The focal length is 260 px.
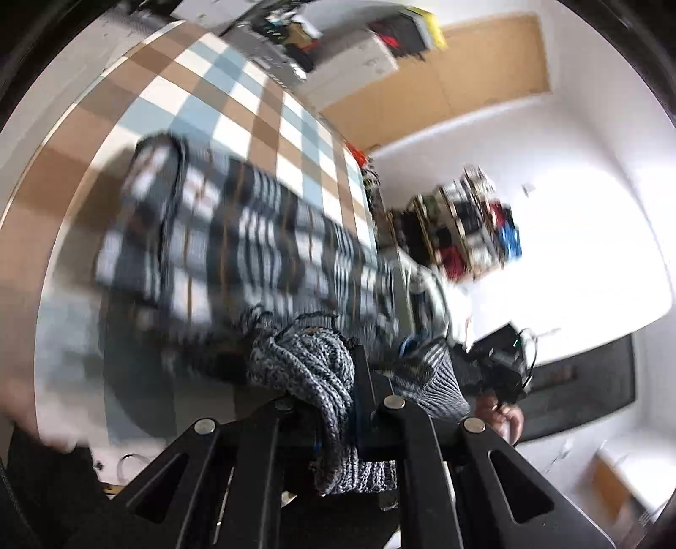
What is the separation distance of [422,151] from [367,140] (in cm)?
51.3

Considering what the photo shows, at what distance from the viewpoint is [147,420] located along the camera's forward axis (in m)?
0.125

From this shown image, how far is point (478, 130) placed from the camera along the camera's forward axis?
1771 mm

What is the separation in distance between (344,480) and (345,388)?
38mm

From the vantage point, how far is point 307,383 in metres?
0.083

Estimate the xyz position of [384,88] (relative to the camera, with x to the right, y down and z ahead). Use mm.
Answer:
(319, -1427, 1435)

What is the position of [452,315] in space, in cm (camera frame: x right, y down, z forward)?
(30.4, 7.6, 65.1)

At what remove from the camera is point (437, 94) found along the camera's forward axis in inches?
57.11

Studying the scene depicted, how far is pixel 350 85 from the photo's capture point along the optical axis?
105.8 centimetres

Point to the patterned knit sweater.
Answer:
(236,236)

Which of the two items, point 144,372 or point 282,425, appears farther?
point 144,372

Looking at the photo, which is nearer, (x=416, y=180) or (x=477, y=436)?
(x=477, y=436)

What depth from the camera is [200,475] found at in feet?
0.147

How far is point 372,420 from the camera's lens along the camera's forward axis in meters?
0.075

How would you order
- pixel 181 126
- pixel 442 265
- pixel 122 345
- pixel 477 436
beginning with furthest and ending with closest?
pixel 442 265 > pixel 181 126 > pixel 122 345 > pixel 477 436

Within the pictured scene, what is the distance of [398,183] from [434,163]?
0.379 m

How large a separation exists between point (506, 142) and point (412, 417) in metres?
2.497

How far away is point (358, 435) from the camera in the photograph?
0.228 feet
